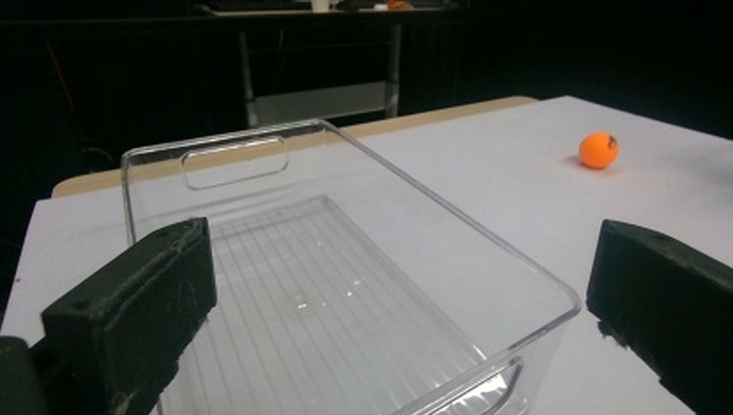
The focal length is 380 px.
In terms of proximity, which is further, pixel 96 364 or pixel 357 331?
pixel 357 331

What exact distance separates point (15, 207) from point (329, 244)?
1215mm

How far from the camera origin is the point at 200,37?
48.71 inches

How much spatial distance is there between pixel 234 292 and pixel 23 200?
1.199m

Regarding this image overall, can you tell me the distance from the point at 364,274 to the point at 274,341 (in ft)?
0.267

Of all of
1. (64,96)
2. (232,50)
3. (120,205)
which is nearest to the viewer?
(120,205)

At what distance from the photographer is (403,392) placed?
0.204m

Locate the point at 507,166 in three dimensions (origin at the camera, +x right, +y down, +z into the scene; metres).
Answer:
(0.166, -0.048, 0.450)

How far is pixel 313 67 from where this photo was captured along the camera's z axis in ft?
6.053

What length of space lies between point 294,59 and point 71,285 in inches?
66.54

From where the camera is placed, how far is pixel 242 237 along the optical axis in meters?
0.321

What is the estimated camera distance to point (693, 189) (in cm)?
41.0

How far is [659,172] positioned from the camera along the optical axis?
1.470ft

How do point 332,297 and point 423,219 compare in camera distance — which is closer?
point 423,219

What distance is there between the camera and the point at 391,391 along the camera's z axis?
205 millimetres

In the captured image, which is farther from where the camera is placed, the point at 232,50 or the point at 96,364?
the point at 232,50

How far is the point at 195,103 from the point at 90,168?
17.53 inches

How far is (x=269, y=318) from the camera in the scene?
0.807 feet

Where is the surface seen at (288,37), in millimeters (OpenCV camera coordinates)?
(-353, -771, 1738)

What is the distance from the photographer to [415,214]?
9.82 inches

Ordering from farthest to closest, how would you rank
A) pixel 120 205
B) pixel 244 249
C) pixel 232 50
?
pixel 232 50
pixel 120 205
pixel 244 249

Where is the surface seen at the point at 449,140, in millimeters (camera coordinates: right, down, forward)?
(113, -91, 519)

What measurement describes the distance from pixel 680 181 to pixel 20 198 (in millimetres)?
1472
